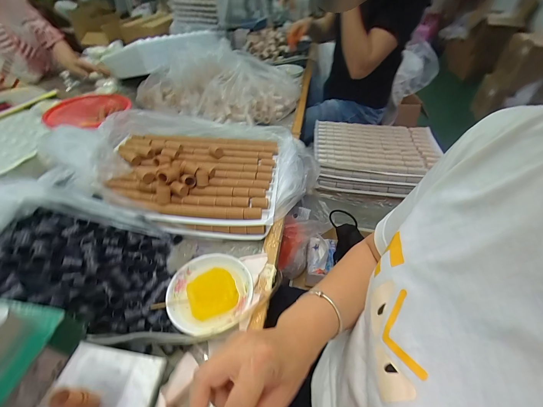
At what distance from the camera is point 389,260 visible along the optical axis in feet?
0.814

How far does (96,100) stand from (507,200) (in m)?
1.030

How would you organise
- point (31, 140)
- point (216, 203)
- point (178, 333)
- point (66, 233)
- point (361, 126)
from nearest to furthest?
1. point (178, 333)
2. point (66, 233)
3. point (216, 203)
4. point (31, 140)
5. point (361, 126)

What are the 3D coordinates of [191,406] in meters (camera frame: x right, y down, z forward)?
(-0.063, 0.160, 0.202)

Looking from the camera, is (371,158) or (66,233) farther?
(371,158)

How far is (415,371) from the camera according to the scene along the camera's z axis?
0.185 meters

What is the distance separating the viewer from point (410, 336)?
0.202 m

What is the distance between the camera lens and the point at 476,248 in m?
0.187

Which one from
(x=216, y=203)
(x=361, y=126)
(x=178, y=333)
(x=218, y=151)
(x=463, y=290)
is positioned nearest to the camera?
(x=463, y=290)

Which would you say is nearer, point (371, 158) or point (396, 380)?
point (396, 380)

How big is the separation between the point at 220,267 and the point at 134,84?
0.926 meters

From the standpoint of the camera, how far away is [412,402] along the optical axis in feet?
0.576

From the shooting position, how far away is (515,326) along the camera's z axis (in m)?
0.150

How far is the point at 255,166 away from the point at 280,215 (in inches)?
5.94

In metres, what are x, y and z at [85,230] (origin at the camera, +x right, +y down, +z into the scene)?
(-0.319, 0.047, 0.439)

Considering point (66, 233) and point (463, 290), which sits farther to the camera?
point (66, 233)

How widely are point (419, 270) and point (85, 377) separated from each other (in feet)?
1.285

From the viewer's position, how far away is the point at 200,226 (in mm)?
511

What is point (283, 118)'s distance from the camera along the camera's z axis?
2.947 feet

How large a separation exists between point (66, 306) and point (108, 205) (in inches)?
6.79

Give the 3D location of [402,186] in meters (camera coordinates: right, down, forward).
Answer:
(0.440, -0.057, 0.860)

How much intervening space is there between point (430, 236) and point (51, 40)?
1550 millimetres

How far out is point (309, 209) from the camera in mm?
905
